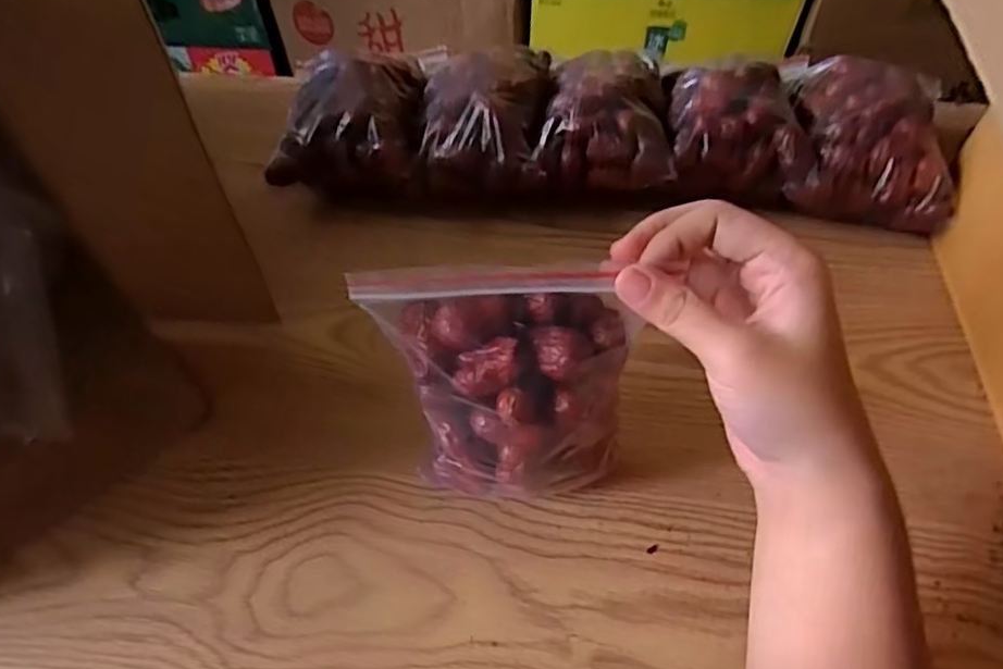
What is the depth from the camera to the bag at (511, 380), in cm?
30.7
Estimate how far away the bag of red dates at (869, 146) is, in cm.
48.4
